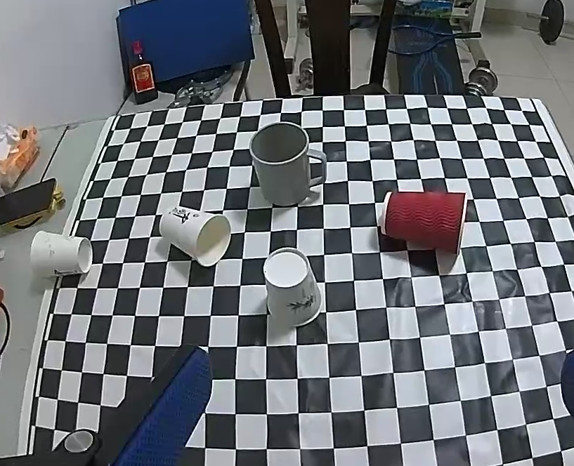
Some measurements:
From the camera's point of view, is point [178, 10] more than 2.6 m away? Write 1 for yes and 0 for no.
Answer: 0
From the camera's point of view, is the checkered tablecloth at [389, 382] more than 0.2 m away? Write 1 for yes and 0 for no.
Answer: 1
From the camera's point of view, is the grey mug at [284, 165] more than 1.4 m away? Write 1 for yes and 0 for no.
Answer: 0
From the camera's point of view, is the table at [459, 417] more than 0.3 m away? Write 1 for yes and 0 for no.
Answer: 1
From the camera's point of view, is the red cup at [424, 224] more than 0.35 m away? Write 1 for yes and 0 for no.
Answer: 1
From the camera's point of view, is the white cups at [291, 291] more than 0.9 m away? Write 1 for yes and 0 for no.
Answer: 0
